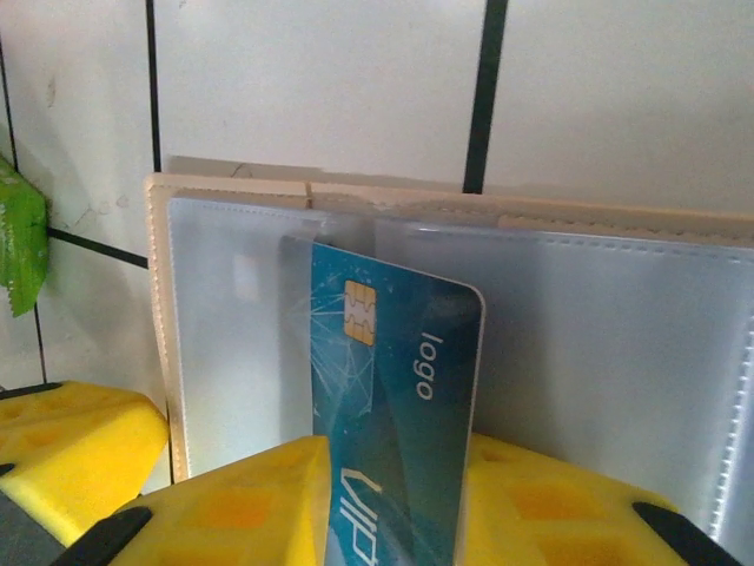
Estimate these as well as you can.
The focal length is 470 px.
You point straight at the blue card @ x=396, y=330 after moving 1 mm to the right and 31 mm up.
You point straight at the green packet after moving 132 mm to the left and 25 mm up.
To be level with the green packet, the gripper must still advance 96 mm.
